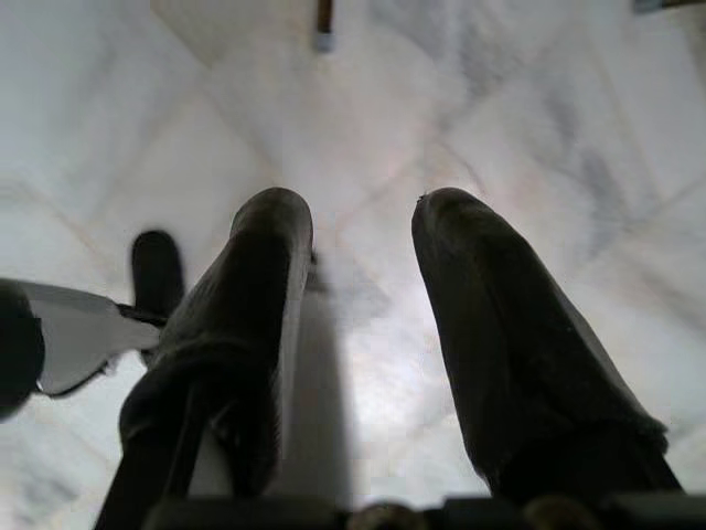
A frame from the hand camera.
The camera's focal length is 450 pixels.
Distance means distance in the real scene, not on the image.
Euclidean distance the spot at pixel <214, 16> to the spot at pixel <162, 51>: 8.2 cm
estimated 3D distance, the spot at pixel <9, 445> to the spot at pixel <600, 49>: 99.7 cm
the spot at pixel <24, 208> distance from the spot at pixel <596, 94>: 79.2 cm
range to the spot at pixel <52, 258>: 60.1 cm
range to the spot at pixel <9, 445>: 63.0 cm
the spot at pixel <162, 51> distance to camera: 57.2 cm
